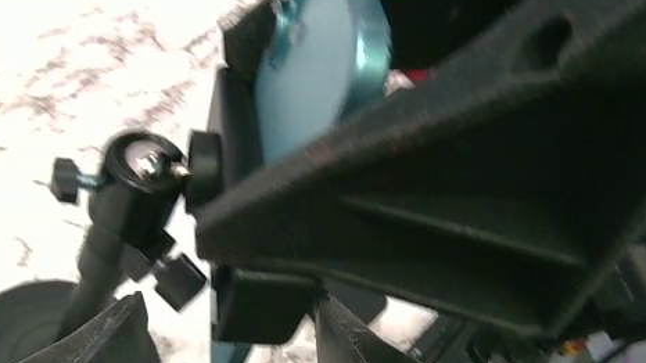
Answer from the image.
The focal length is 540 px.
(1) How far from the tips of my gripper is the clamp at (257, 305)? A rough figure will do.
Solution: around 12 mm
